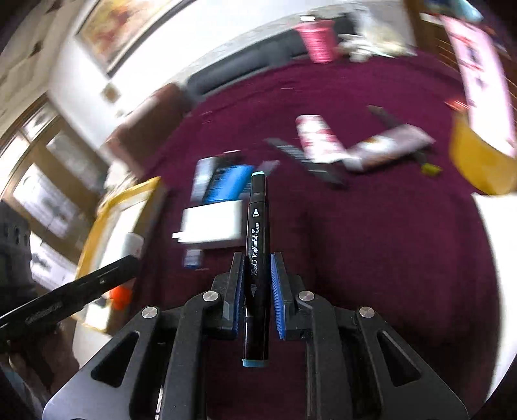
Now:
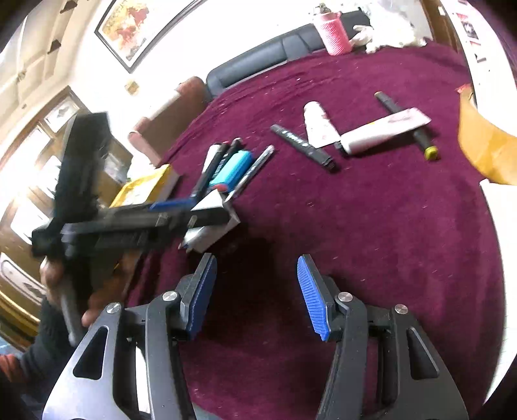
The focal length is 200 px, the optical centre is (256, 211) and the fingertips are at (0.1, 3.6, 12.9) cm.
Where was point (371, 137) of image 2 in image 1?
[375, 156]
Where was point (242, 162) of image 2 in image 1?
[240, 178]
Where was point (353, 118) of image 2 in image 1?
[348, 131]
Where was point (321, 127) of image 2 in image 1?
[318, 142]
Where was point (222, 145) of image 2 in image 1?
[212, 158]
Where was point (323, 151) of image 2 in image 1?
[325, 167]
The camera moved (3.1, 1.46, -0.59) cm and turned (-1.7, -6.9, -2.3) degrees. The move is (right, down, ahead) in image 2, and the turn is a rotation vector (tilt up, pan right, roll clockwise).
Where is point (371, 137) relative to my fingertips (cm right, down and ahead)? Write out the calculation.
Match in image 1: (375, 156)
Lens distortion: large, but it has little effect on this depth
Without the rotation = (375, 156) rotated by (1.7, 6.9, 2.3) degrees = (414, 150)
Disparity in x = 414 - 371 = 43 px
Pixels from centre = 414 - 256 = 158 px
Depth = (focal length × move right - pixels from centre × move ahead) / disparity = (200 × 3.1 - 158 × (-0.59)) / 43 = (620 - (-93.22)) / 43 = 713.22 / 43 = 16.6 cm
Right of the camera ≈ 11.6 cm
Down from the camera ≈ -7.4 cm
Offset = (right, down, depth) - fingertips = (11.6, -7.4, 16.6) - (0.1, 3.6, 12.9) = (11.5, -11.0, 3.7) cm
Would closing now pinch that exact spot? no
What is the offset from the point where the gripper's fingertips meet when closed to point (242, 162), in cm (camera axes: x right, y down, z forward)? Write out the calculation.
Match in image 1: (240, 178)
Lens distortion: small
Without the rotation = (240, 178) rotated by (1.7, 6.9, 2.3) degrees = (266, 172)
Disparity in x = 266 - 242 = 24 px
Pixels from centre = 266 - 256 = 10 px
Depth = (focal length × move right - pixels from centre × move ahead) / disparity = (200 × 3.1 - 10 × (-0.59)) / 24 = (620 - (-5.9)) / 24 = 625.9 / 24 = 26.1 cm
Right of the camera ≈ -1.9 cm
Down from the camera ≈ -6.6 cm
Offset = (right, down, depth) - fingertips = (-1.9, -6.6, 26.1) - (0.1, 3.6, 12.9) = (-2.0, -10.2, 13.2) cm
Would closing now pinch that exact spot? no
